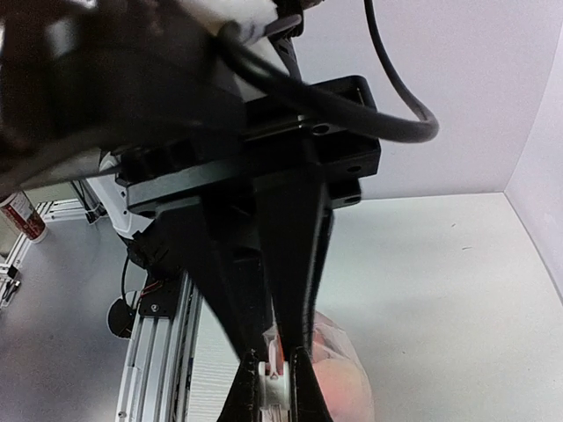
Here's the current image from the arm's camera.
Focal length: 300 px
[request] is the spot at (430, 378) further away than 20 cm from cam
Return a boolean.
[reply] true
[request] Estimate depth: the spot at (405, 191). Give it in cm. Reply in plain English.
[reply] The distance from the camera to the spot at (405, 191) is 64.6 cm.
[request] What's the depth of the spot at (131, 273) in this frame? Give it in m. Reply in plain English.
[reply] The camera is separated from the spot at (131, 273) by 0.551 m.
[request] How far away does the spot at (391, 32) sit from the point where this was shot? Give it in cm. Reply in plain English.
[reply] The distance between the lens and the spot at (391, 32) is 40.3 cm.
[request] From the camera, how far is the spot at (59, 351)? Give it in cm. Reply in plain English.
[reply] The camera sees the spot at (59, 351) at a depth of 43.5 cm.
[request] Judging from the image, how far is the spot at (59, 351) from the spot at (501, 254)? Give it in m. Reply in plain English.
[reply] Straight-line distance, the spot at (59, 351) to the spot at (501, 254): 0.901 m.
